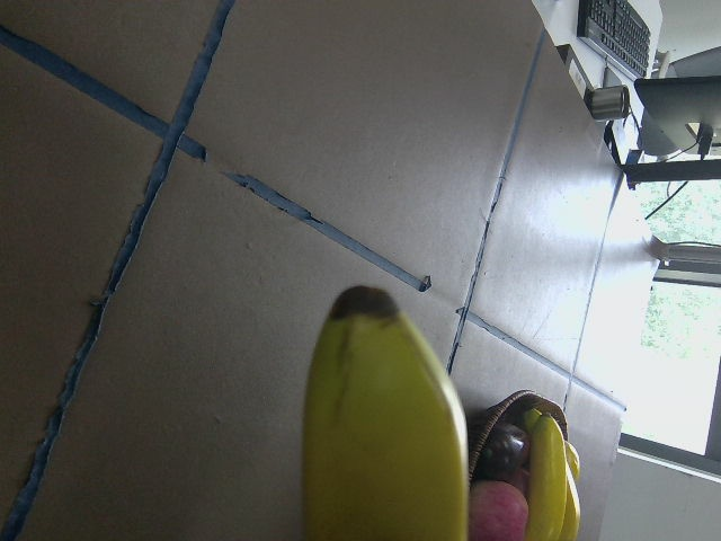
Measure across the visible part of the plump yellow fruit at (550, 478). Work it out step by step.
True span ≈ 4.4 cm
Edges: (529, 477), (565, 479)
Span in the image = √((565 - 529)² + (479 - 477)²) = 36 px
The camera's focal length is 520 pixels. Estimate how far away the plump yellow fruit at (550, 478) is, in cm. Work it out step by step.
Depth = focal length · true span / span in the image = 520 · 4.4 / 36 = 63.6 cm
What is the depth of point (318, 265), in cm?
42.8
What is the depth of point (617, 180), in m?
0.984
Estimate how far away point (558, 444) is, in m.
0.633
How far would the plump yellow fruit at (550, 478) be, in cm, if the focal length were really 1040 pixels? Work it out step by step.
Depth = focal length · true span / span in the image = 1040 · 4.4 / 36 = 127.1 cm
